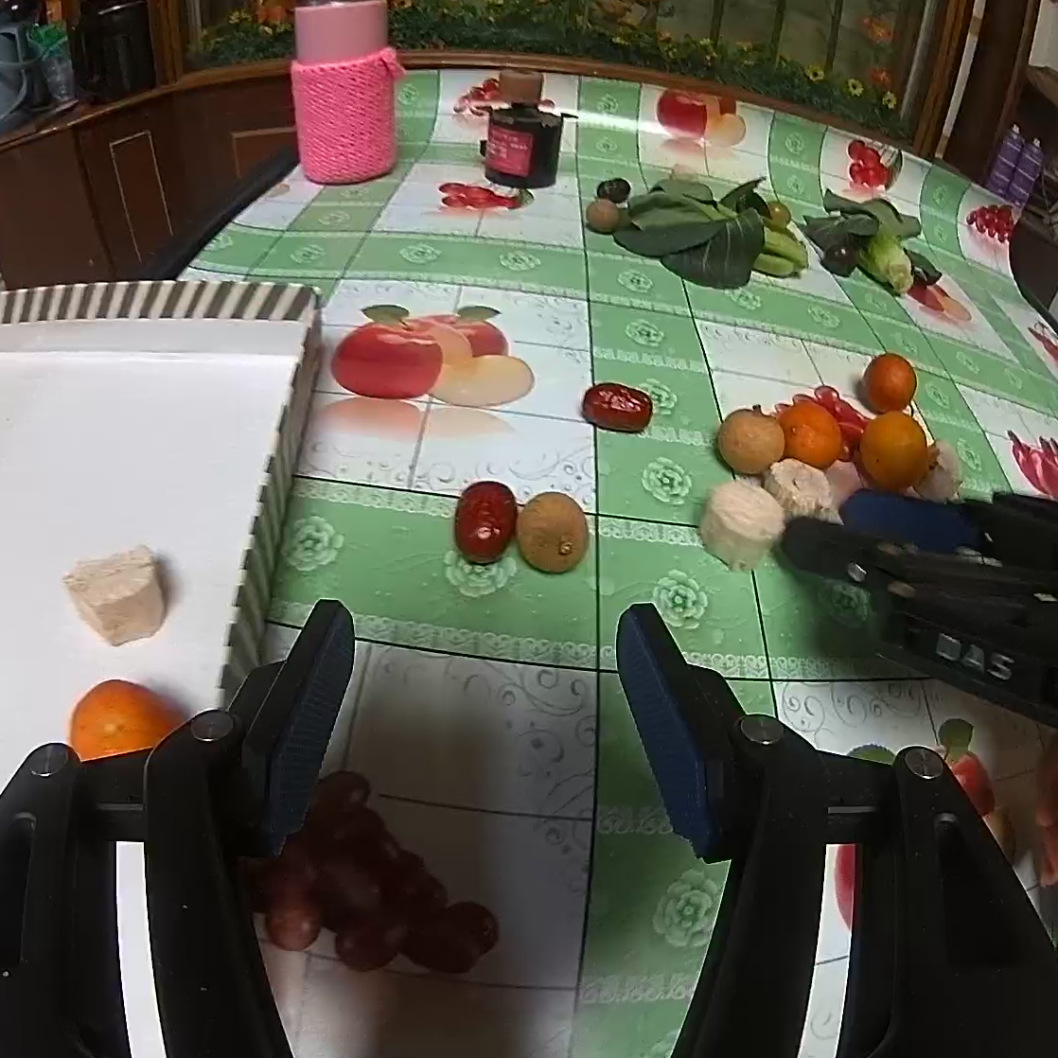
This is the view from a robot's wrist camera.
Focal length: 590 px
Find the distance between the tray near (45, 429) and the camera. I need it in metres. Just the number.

0.201

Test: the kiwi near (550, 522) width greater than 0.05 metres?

nope

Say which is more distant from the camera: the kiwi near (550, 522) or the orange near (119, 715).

kiwi

